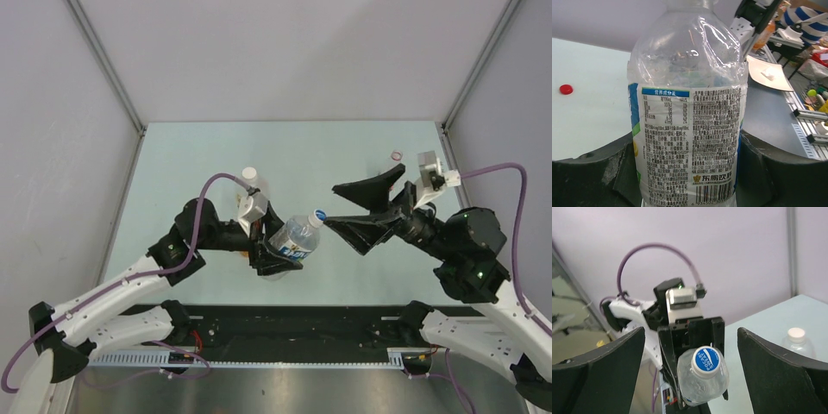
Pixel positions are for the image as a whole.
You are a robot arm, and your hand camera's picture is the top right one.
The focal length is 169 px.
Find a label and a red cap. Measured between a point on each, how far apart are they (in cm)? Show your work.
Label: pixel (690, 129), depth ≈ 8.5 cm
Red cap: pixel (566, 89), depth ≈ 48.5 cm
Difference across the image ≈ 36.9 cm
Depth difference = 48.5 - 8.5 = 40.0 cm
Total distance = sqrt(difference across the image^2 + depth difference^2) = sqrt(36.9^2 + 40.0^2) = 54.4 cm
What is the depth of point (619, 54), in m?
0.663
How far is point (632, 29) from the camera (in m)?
0.685
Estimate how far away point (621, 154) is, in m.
0.080
